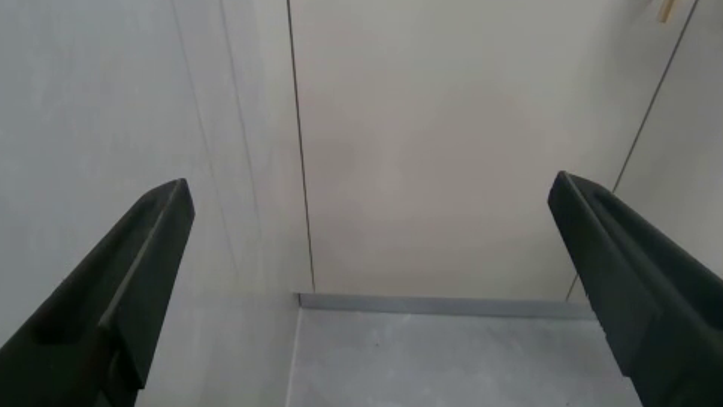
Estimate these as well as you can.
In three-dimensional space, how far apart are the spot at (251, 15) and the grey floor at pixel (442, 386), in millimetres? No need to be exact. Around 618mm
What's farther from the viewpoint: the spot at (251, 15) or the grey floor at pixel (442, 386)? The grey floor at pixel (442, 386)
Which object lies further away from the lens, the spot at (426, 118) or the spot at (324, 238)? The spot at (324, 238)
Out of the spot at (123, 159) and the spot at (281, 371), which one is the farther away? The spot at (281, 371)
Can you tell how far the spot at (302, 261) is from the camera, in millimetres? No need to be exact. Around 735mm
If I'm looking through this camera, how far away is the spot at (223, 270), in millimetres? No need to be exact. Around 397mm
